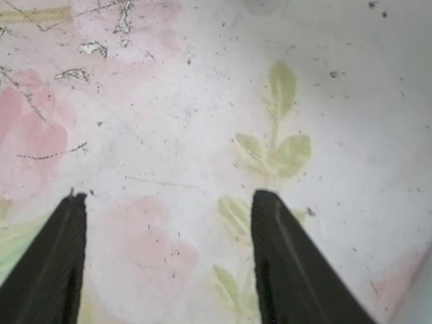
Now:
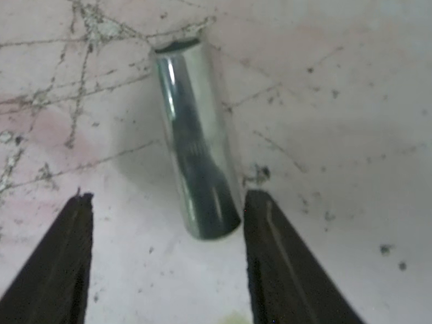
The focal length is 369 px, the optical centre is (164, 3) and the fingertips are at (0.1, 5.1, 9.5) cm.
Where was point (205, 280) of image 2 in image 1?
[258, 40]
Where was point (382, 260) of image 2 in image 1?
[371, 12]
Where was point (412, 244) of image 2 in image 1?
out of view
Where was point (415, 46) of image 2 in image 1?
out of view
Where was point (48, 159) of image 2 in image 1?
out of view
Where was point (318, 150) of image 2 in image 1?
out of view
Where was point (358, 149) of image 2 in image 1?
out of view
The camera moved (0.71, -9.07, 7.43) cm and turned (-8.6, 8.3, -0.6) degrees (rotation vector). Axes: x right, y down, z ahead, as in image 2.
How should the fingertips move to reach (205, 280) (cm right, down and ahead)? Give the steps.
Match in image 1: (258, 40)
Lens distortion: small
With the camera's turn undone = (258, 40) rotated by (8.6, -8.3, 0.6) degrees = (202, -15)
Parallax in y = -15 - 280 = -295 px
Pixels from centre = -15 - 3 = -18 px
Depth = (focal length × move down - pixels from centre × move ahead) / parallax = (369 × (-9.07) - (-18) × 7.43) / (-295) = (-3346.83 - (-133.74)) / (-295) = -3213.09 / (-295) = 10.9 cm
Right of the camera ≈ 1.2 cm
Down from the camera ≈ 7.6 cm
Offset = (right, down, depth) - fingertips = (1.2, 7.6, 10.9) - (0.1, 5.1, 9.5) = (1.1, 2.5, 1.4) cm
Is that point where the fingertips would close? no
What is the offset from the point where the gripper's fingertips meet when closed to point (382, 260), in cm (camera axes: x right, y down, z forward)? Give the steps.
Match in image 1: (371, 12)
Lens distortion: small
With the camera's turn undone = (371, 12) rotated by (8.6, -8.3, 0.6) degrees = (307, -41)
Parallax in y = -41 - 260 = -301 px
Pixels from centre = -41 - 3 = -44 px
Depth = (focal length × move down - pixels from centre × move ahead) / parallax = (369 × (-9.07) - (-44) × 7.43) / (-301) = (-3346.83 - (-326.92)) / (-301) = -3019.91 / (-301) = 10.0 cm
Right of the camera ≈ 5.9 cm
Down from the camera ≈ 6.5 cm
Offset = (right, down, depth) - fingertips = (5.9, 6.5, 10.0) - (0.1, 5.1, 9.5) = (5.8, 1.4, 0.5) cm
Is that point where the fingertips would close? no
